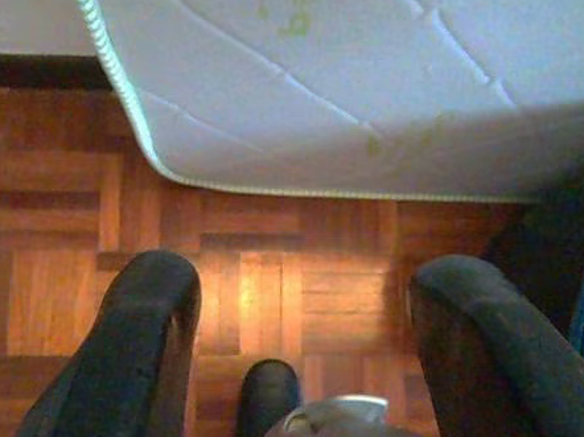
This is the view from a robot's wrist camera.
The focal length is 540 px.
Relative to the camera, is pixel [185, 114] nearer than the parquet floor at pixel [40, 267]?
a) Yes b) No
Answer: a
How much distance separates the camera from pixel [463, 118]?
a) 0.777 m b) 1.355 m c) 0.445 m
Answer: c
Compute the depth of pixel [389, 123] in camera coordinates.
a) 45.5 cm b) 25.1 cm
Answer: a
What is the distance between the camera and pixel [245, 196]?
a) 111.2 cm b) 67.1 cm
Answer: b
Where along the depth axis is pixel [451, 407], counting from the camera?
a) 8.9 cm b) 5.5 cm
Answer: a
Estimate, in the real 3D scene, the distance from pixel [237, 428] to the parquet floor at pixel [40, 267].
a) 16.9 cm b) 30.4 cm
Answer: b
